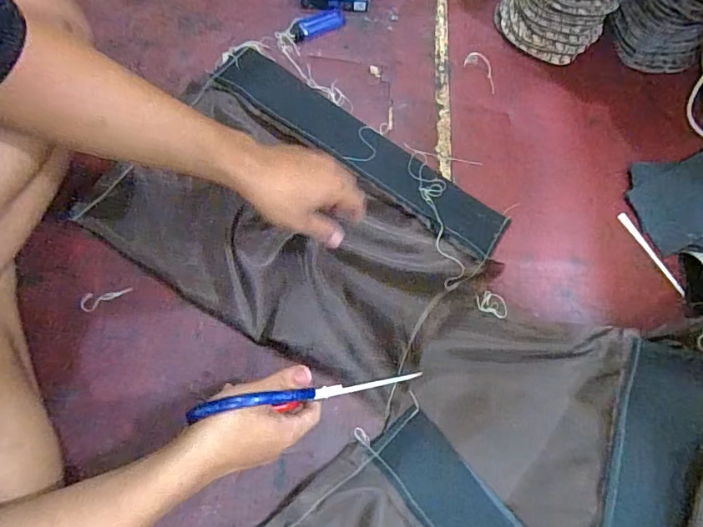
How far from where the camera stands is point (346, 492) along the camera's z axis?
19.67 inches

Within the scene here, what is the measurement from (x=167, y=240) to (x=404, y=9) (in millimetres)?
466

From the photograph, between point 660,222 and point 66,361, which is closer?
point 66,361

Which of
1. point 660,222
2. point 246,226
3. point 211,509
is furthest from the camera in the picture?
point 660,222

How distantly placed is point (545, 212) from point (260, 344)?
0.39 m

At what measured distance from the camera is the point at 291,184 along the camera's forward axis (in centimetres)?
44.7

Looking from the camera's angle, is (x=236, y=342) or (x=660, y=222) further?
(x=660, y=222)

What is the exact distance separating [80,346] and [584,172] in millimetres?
648

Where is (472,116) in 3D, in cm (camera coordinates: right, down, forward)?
(16.3, -19.9, 66.4)

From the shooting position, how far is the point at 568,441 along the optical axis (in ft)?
1.75

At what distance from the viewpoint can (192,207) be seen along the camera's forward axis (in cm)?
57.4

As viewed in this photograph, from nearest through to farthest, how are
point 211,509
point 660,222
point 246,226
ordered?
point 211,509 < point 246,226 < point 660,222

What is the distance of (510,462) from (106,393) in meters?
0.43

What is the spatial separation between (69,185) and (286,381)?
361 mm

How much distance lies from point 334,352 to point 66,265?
0.31m

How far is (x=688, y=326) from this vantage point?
1.822 feet

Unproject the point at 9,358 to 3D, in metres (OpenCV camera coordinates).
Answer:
(-0.321, 0.090, 0.462)

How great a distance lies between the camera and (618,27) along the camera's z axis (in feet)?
2.23

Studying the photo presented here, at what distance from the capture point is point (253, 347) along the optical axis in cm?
54.6

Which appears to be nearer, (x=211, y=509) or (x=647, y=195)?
(x=211, y=509)

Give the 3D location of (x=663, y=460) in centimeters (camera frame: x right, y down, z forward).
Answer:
(32.2, 20.4, 50.9)

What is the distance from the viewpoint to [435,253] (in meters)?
0.57

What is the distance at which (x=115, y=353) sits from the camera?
53.1 centimetres
